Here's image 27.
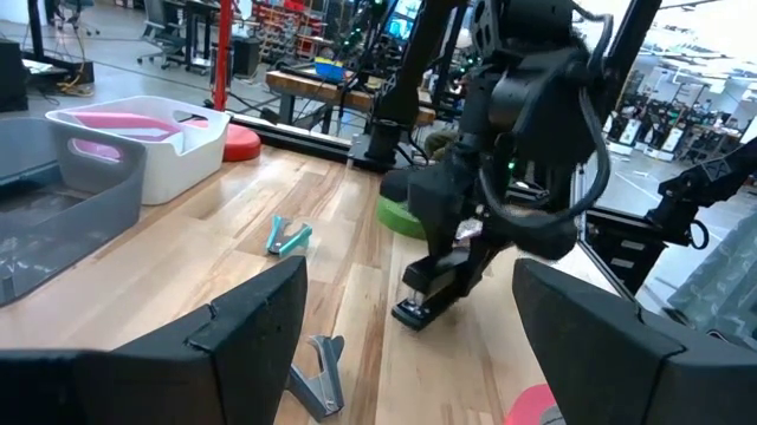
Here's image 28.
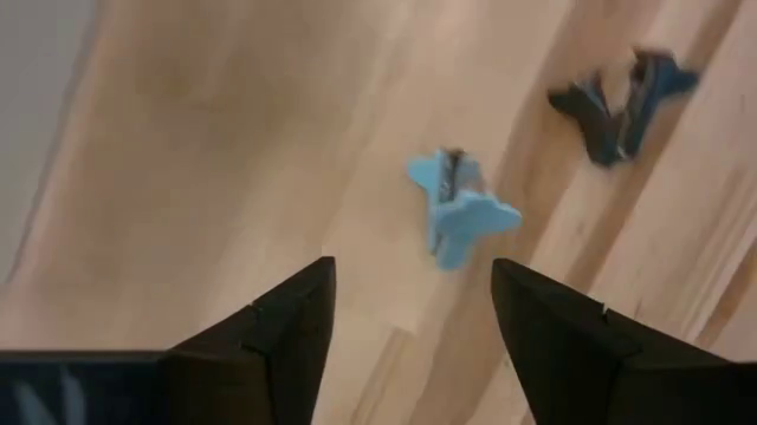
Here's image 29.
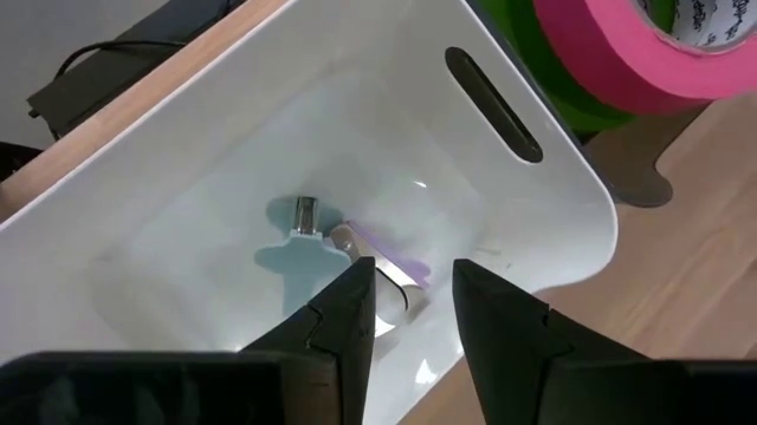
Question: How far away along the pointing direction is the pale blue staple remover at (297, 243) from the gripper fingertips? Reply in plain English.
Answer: I'd say 1.6 inches.

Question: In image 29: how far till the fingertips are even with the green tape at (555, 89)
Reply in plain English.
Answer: 3.6 inches from the fingertips.

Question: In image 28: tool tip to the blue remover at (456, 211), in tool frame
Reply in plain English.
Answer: 0.8 inches to the right, 0.2 inches up and 1.8 inches forward to reach the blue remover at (456, 211).

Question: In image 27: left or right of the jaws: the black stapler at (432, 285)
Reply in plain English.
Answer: Right.

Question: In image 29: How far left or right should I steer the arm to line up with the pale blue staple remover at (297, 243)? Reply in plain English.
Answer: Looks like 1.7 inches to the left.

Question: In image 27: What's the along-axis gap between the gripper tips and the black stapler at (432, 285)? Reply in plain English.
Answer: Approximately 7.9 inches.

